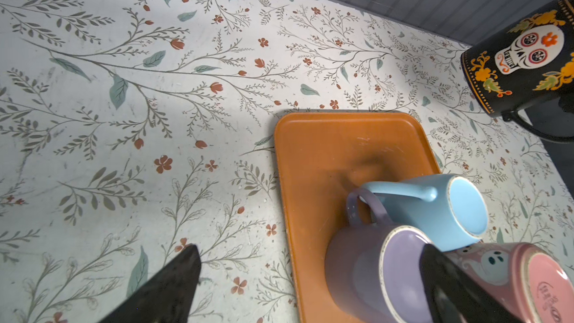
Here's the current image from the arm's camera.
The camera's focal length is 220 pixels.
The TCP reaches the black mug at pixel (544, 60) after a tool-frame translation of 10.2 inches to the right, 1.7 inches up and 7.2 inches forward.
Along the gripper's pointing direction, the purple mug at pixel (373, 254) lies ahead of the fingertips by 2.5 inches.
If you compare the blue mug at pixel (437, 203) and the orange tray at pixel (336, 150), the one nearest the gripper jaws is the blue mug.
With the gripper as reference, the purple mug at pixel (373, 254) sits to the right.
